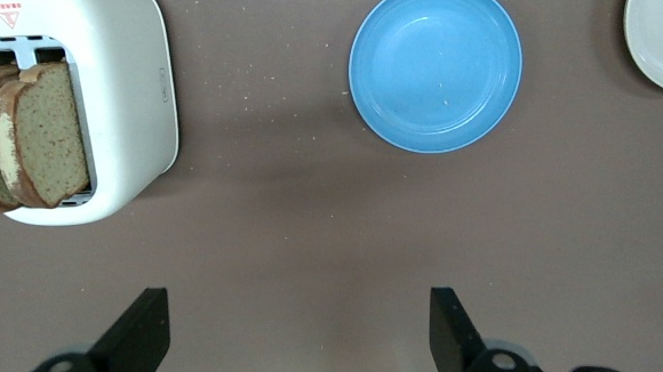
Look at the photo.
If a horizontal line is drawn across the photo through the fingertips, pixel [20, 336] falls below it.
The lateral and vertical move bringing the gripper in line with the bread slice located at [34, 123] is 20.9 cm to the left and 5.2 cm up.
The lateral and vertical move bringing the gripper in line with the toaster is 18.6 cm to the left and 13.3 cm up.
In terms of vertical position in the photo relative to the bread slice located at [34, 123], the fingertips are further down.
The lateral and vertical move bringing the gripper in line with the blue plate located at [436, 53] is 13.4 cm to the right and 12.0 cm up.
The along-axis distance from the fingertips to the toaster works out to 20.8 cm.
